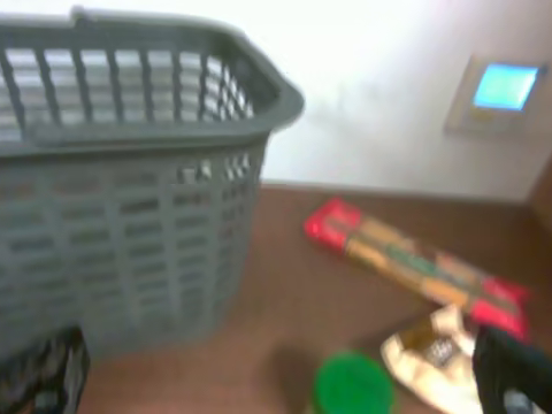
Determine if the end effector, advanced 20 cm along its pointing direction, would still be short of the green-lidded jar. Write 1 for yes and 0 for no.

0

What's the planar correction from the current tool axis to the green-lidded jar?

right: 5.7 cm, then down: 19.5 cm

